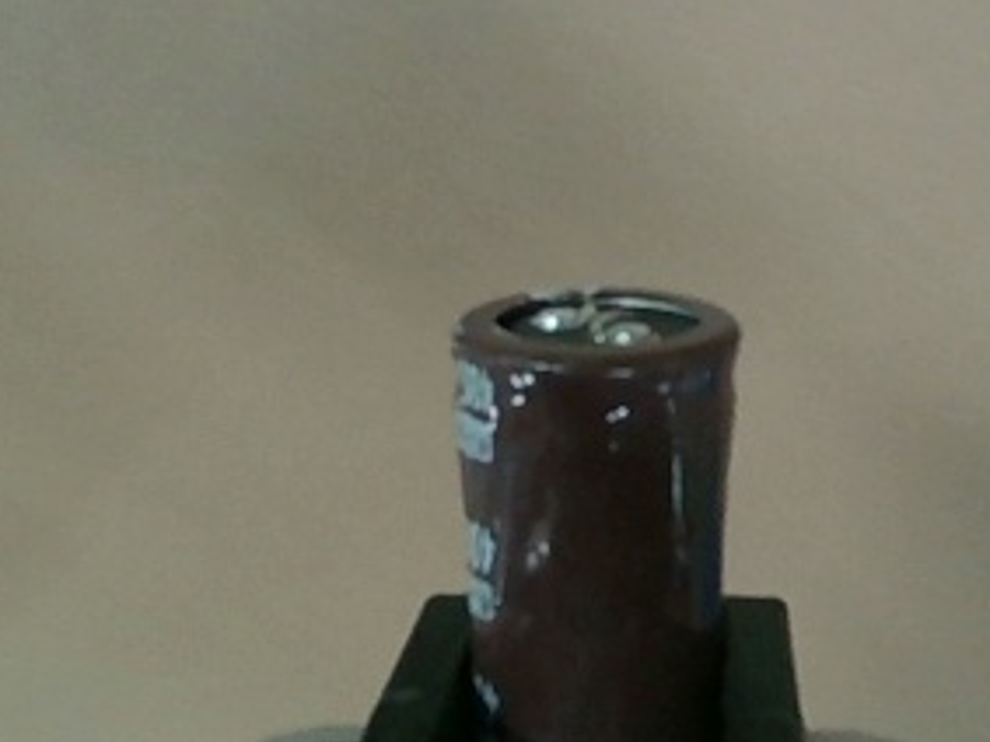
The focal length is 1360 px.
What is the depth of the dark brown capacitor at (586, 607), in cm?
14.0
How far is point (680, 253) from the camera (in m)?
0.27
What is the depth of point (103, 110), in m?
0.30
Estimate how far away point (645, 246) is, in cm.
27.6
